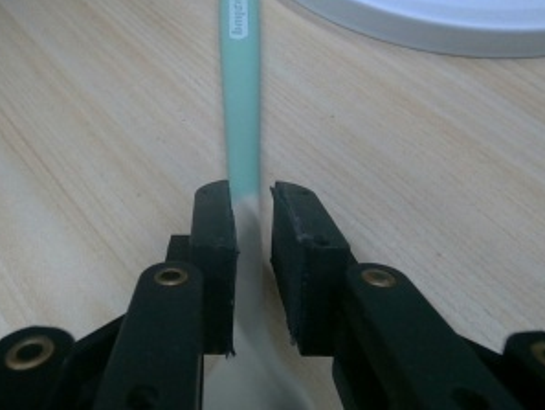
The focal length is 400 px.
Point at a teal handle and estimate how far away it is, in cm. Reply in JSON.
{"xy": [239, 19], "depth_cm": 15.5}
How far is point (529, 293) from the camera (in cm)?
10.9
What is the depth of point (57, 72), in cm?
15.4
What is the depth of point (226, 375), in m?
0.105
